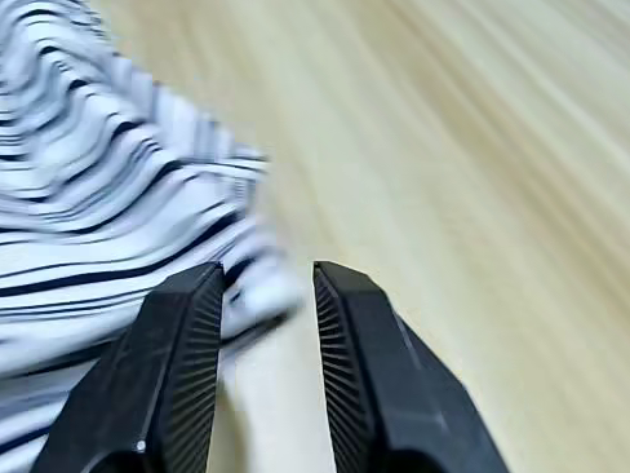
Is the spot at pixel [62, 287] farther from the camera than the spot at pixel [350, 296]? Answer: yes
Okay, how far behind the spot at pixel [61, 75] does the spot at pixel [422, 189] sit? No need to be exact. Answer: The gap is 2 in.
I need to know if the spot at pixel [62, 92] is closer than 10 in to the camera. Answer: yes
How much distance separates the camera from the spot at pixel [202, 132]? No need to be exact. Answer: Depth: 7 in.
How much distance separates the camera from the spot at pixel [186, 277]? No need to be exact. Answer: It's 3 in away.
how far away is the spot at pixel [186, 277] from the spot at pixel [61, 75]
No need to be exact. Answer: ~6 in
